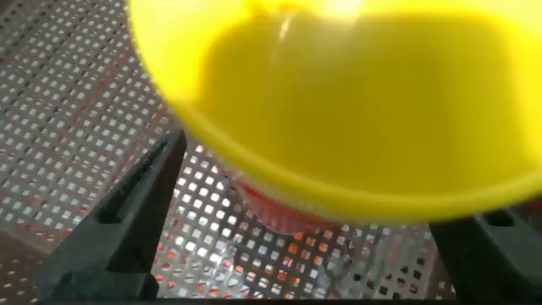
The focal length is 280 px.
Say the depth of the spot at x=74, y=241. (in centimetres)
around 7.5 centimetres
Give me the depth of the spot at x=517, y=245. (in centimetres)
around 7.3 centimetres
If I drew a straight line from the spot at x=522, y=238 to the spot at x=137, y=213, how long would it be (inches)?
around 4.3 inches
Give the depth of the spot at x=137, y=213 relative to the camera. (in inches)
around 3.4 inches
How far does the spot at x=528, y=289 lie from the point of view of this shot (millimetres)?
around 65 millimetres
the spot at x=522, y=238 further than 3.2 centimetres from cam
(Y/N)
Y
